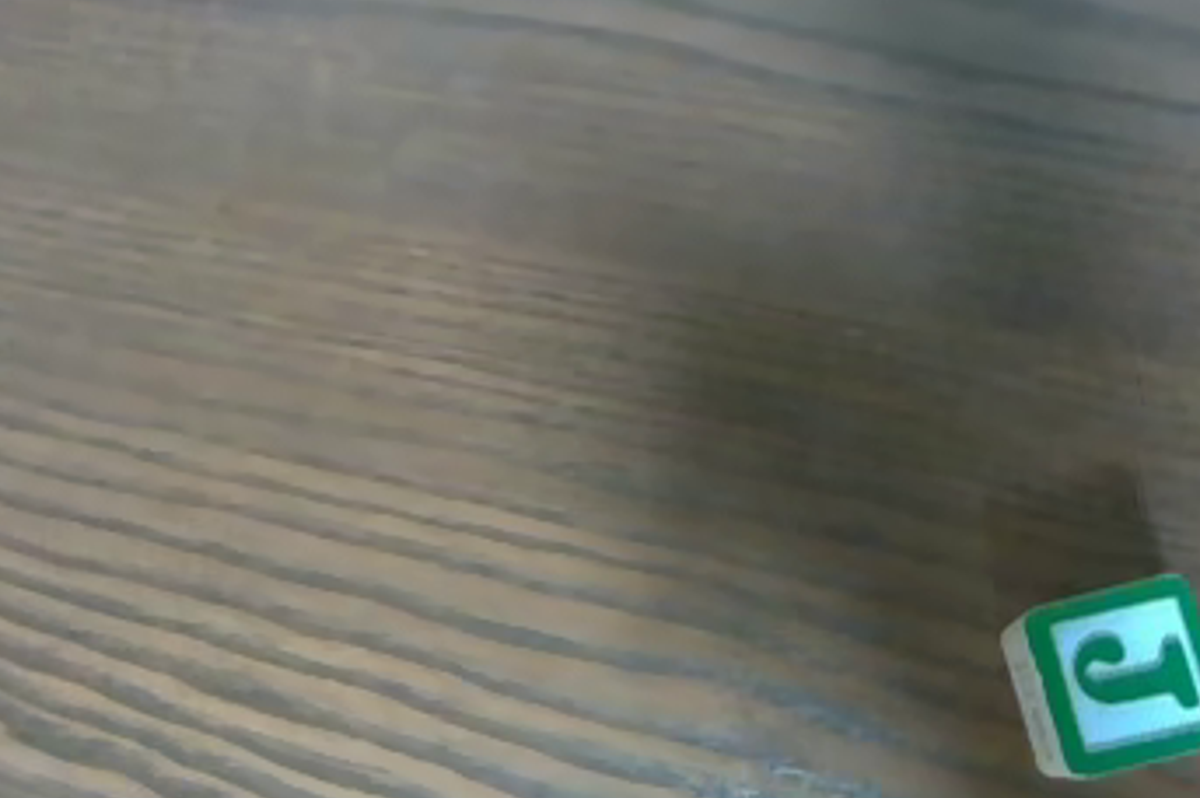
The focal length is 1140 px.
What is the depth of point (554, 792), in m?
0.234
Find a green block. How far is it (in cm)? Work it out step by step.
Position in the image: (1110, 652)
Endpoints: (1095, 595), (1140, 764)
Span in pixels = sqrt((1140 - 1095)^2 + (764 - 595)^2) = 175 px
Real span ≈ 2.9 cm
Distance from the camera = focal length * real span / span in pixels = 1140 * 2.9 / 175 = 18.9 cm
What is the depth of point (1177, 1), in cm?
25.6
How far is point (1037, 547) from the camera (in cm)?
23.3
